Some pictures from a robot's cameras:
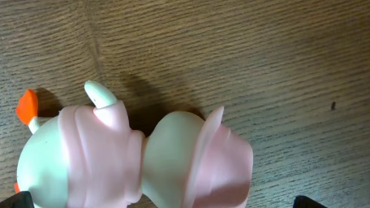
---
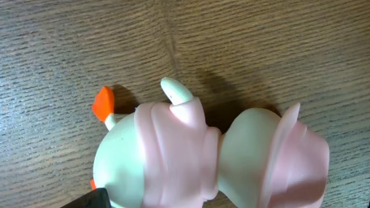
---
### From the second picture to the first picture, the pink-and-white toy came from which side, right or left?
Right.

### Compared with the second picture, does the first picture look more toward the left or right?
Right.

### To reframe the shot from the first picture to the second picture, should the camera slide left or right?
Left.

